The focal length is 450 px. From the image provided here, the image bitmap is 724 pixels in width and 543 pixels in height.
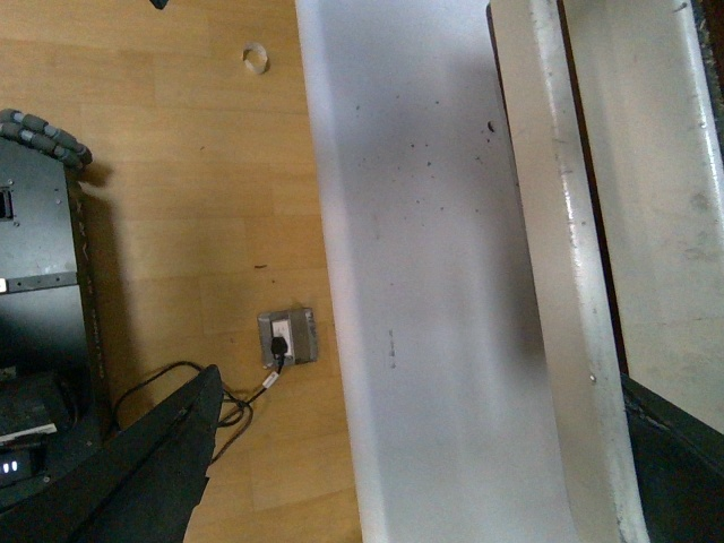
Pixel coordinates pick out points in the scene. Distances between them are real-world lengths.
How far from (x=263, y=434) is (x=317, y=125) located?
0.852 meters

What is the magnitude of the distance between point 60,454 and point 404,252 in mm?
756

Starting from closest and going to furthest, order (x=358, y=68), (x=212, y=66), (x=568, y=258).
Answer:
1. (x=568, y=258)
2. (x=358, y=68)
3. (x=212, y=66)

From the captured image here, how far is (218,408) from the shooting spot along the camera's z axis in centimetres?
9.9

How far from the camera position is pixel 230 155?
1.019 meters

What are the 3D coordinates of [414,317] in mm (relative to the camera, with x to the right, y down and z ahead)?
(30, 23, 262)

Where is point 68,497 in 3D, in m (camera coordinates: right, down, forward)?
(-0.041, 0.031, 0.062)

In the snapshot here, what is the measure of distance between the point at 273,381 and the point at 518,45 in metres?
0.962

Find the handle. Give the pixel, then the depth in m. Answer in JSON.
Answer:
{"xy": [560, 284], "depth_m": 0.090}

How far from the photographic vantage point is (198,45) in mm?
1009

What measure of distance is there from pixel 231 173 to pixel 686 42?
1010 millimetres

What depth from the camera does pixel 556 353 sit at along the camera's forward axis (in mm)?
92

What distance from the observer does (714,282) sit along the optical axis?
3.57 inches

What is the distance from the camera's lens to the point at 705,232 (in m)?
0.092

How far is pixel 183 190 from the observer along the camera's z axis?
3.197 ft

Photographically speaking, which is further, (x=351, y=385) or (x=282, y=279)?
(x=282, y=279)

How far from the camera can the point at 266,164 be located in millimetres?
1050

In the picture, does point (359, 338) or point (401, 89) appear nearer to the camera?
point (359, 338)
